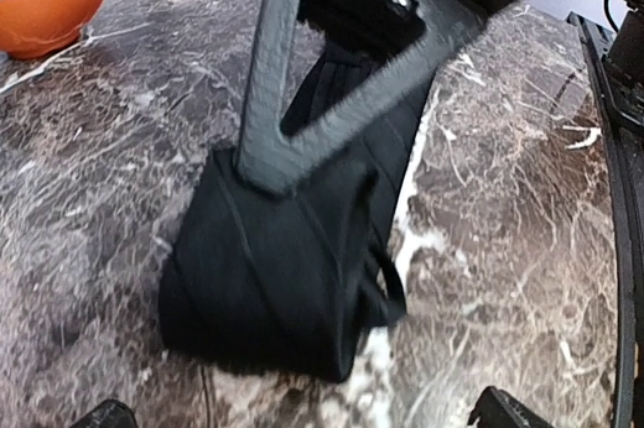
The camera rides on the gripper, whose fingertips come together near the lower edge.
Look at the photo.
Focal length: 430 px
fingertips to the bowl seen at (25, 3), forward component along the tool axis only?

143 millimeters

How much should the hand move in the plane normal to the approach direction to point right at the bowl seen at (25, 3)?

149 millimeters left; 111 millimeters up

